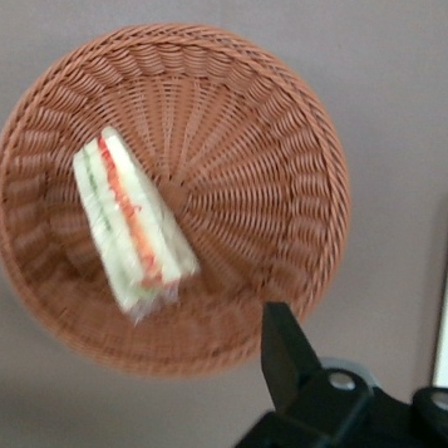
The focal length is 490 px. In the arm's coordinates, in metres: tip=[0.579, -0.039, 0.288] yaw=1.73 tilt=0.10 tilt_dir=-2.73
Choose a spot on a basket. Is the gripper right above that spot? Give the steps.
Basket: pixel (281, 161)
Spot straight below the gripper: (147, 205)
Gap right in the image ≈ 0.115 m
Gap up in the image ≈ 0.023 m
Image right, in the arm's axes = (cos(yaw), sin(yaw)) = (cos(1.73), sin(1.73)) = (-0.159, 0.987)
Image up, in the arm's axes = (-sin(yaw), cos(yaw)) = (-0.987, -0.159)
Move = gap right × image right + gap up × image up = 0.115 × (-0.159, 0.987) + 0.023 × (-0.987, -0.159) = (-0.041, 0.110) m
Target = tip + move = (0.579, -0.039) + (-0.041, 0.110) = (0.538, 0.071) m
Length of the move = √((-0.041)² + 0.110²) = 0.117 m
Lined up (within 0.02 m)? 0.117 ≥ 0.02, so no
